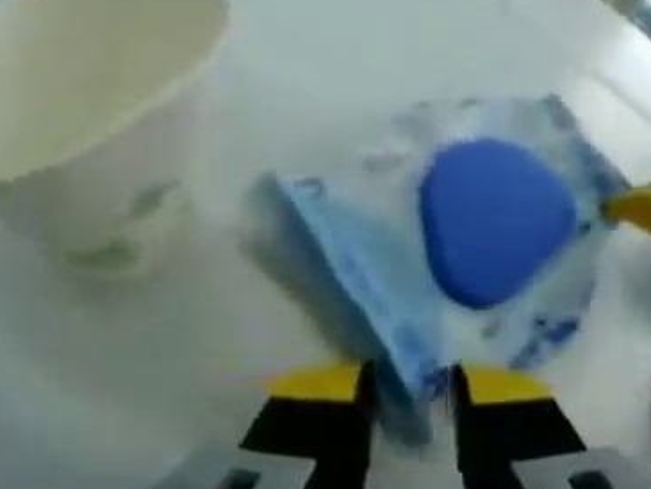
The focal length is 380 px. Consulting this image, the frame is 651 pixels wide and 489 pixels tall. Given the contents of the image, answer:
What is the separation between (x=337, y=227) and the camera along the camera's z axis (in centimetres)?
13.4

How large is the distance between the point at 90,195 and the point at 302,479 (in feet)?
0.221

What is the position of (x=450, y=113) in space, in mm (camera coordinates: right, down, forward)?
(61, -66, 174)

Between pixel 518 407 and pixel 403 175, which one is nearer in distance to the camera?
pixel 518 407

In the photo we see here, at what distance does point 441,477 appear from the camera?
0.113m

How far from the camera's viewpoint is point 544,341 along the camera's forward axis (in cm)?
14.2

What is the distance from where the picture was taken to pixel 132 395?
103 mm

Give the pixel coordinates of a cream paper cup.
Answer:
[70, 107]

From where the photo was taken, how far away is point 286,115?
0.165m

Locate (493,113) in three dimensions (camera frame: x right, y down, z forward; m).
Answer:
(0.090, -0.072, 0.184)

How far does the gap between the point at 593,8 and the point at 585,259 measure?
27.10 inches

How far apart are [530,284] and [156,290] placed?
0.497 feet

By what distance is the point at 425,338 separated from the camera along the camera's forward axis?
129 mm

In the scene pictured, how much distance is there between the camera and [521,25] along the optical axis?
0.984 ft

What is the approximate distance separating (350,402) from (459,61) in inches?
9.02

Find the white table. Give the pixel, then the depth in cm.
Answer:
(355, 4), 22.4 cm

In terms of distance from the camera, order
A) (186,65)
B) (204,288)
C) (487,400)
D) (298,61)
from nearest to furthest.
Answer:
1. (186,65)
2. (487,400)
3. (204,288)
4. (298,61)

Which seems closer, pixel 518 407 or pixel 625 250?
pixel 518 407

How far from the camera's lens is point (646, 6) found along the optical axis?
1.506 m
